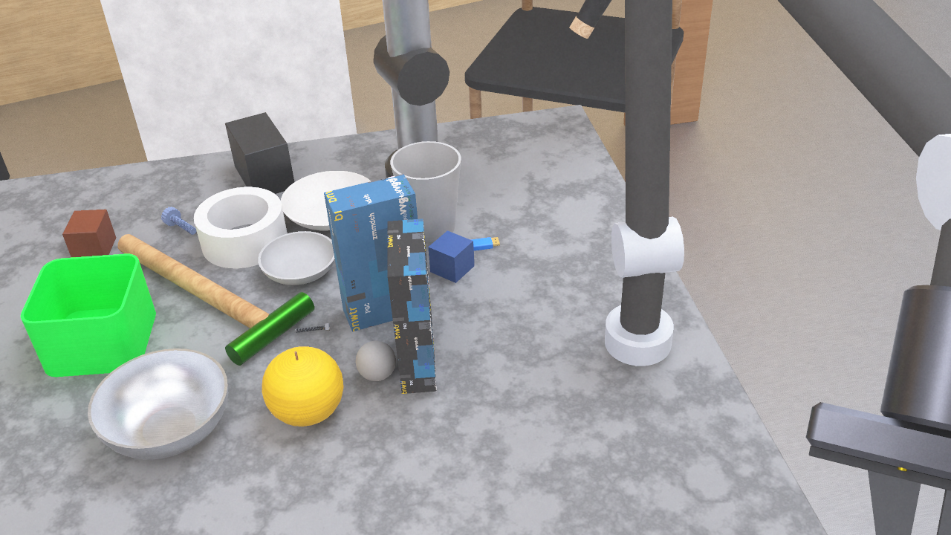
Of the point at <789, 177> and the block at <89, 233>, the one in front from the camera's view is the block at <89, 233>.
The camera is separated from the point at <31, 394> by 103.0 centimetres.
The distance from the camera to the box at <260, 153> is 126.6 centimetres.
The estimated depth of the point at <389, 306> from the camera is 108.6 centimetres.
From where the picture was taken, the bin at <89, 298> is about 112.0 centimetres away.
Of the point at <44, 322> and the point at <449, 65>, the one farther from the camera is the point at <449, 65>.
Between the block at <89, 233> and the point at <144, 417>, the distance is 30.3 centimetres.
